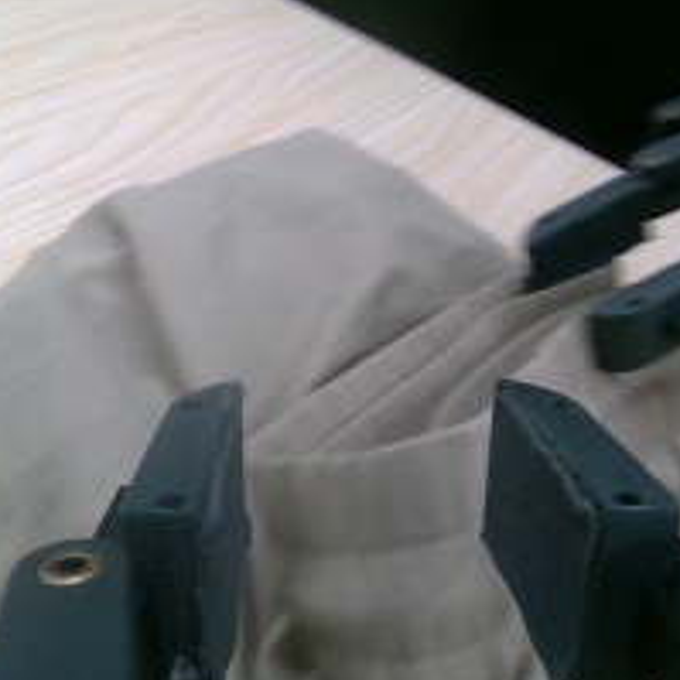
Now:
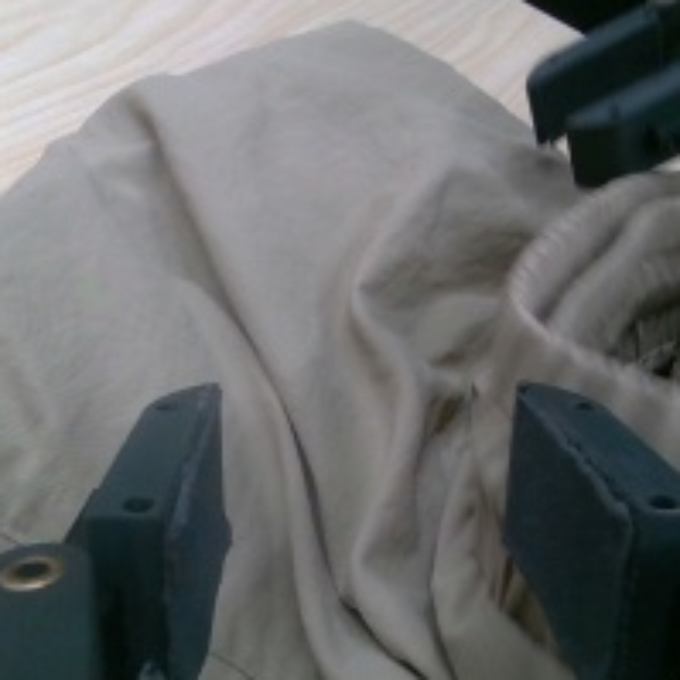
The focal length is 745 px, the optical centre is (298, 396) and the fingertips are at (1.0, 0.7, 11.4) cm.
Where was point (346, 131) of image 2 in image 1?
[303, 237]
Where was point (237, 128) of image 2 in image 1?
[203, 236]
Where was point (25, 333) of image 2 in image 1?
[2, 435]
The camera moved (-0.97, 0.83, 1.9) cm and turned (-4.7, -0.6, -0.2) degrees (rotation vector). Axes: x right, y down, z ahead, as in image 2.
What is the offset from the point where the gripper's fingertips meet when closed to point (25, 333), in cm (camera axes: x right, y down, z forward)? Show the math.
Same point in image 1: (2, 435)
Lens distortion: small
Without the rotation = (2, 435) rotated by (4.7, 0.6, 0.2) degrees = (11, 373)
Shift in y = 373 − 333 = 40 px
Pixels from centre = 373 − 396 = -23 px
Depth = (focal length × move down − pixels from centre × move ahead) ÷ shift = (745 × 0.83 − (-23) × 1.9) ÷ 40 = (618.35 − (-43.7)) ÷ 40 = 662.05 ÷ 40 = 16.6 cm
Right of the camera = (x − centre x) × depth ÷ focal length = (25 − 298) × 16.6 ÷ 745 = -6.1 cm
Down from the camera = (y − centre y) × depth ÷ focal length = (333 − 396) × 16.6 ÷ 745 = -1.4 cm
Offset = (right, down, depth) − fingertips = (-6.1, -1.4, 16.6) − (1.0, 0.7, 11.4) = (-7.1, -2.1, 5.2) cm
Between the fingers? no
